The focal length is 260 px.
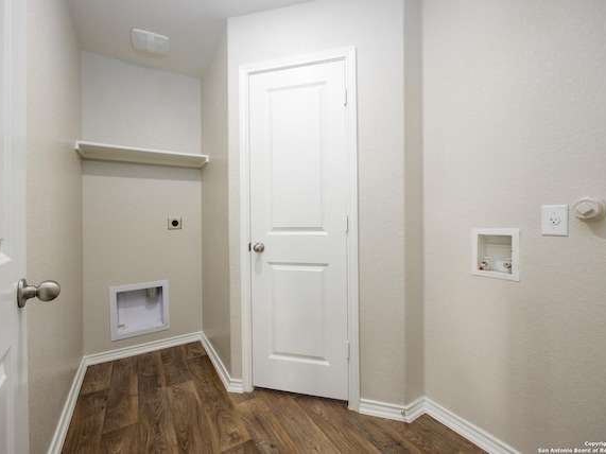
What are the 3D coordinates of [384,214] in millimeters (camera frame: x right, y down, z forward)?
(443, -67, 1447)

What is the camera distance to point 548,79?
1093 millimetres

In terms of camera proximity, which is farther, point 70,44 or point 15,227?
point 70,44

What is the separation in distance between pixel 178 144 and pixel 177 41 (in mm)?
775

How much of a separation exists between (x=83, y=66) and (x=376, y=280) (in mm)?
2663

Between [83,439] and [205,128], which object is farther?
[205,128]

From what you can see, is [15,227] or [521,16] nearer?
[15,227]

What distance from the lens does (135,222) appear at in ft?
6.84

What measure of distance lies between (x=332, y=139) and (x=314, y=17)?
737 millimetres

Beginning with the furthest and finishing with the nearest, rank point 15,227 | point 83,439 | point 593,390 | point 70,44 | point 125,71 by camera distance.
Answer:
1. point 125,71
2. point 70,44
3. point 83,439
4. point 593,390
5. point 15,227

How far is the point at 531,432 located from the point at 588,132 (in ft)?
4.05

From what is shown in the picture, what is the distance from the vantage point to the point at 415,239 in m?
1.49

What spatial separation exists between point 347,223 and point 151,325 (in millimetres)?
1934

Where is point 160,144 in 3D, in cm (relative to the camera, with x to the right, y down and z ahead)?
(-125, -72, 220)

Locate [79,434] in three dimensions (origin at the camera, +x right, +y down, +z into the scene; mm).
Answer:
(-1149, 1062, 1257)

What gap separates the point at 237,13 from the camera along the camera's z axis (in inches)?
63.1

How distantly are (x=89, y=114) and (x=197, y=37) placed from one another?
1040 millimetres

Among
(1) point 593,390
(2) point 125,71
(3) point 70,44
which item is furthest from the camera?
(2) point 125,71

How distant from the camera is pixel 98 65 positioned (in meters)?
1.96

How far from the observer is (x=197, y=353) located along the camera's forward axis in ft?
6.93

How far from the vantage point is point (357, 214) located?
147cm

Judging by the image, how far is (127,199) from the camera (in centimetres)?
205

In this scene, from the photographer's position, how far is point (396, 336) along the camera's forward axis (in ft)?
4.74
